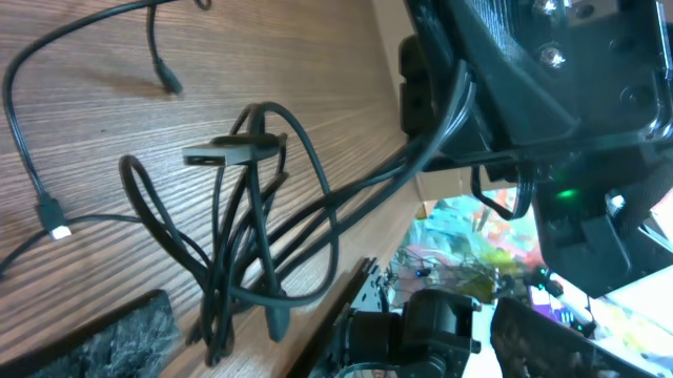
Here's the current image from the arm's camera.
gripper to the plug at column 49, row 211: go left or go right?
left

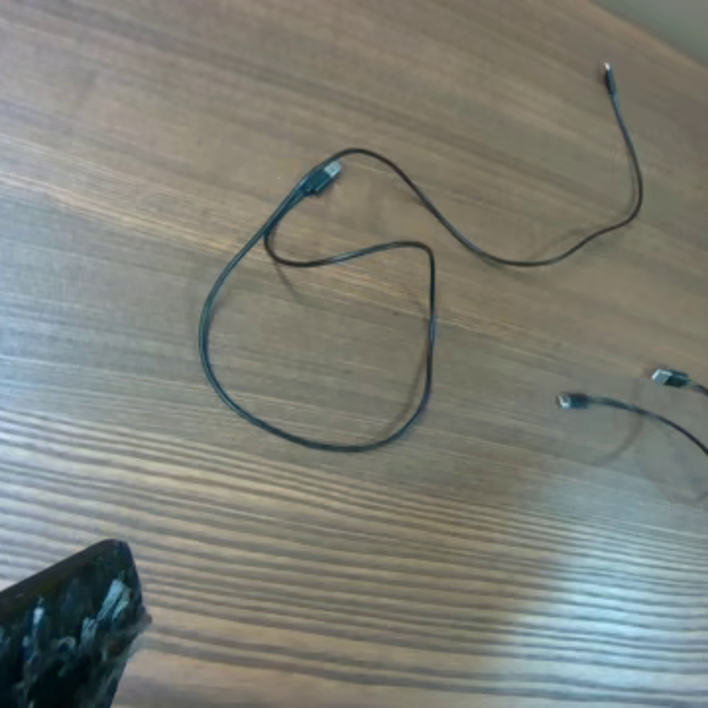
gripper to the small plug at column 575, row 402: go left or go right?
right

